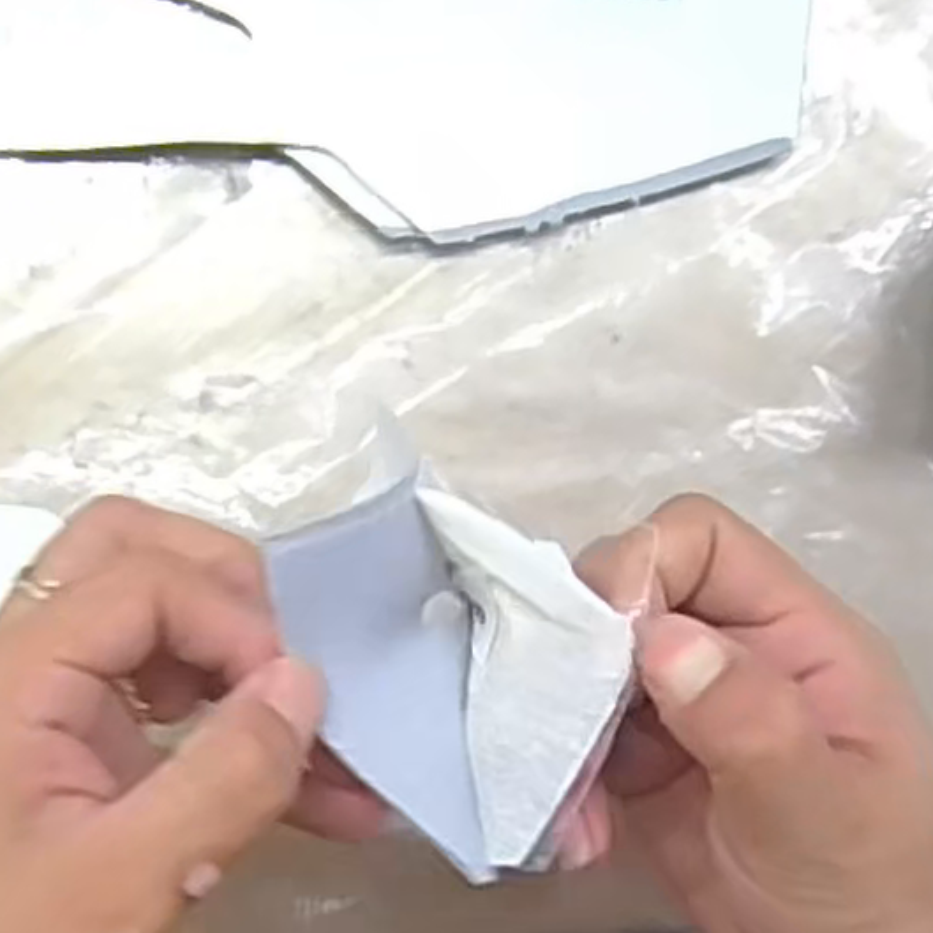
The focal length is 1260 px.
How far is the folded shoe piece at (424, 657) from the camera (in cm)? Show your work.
Endpoints: (274, 536), (572, 809)
Actual span ~ 7.8 cm
Span in the image = sqrt((572 - 274)**2 + (809 - 536)**2) = 404 px
Distance = focal length * actual span / span in the image = 1260 * 7.8 / 404 = 24.3 cm
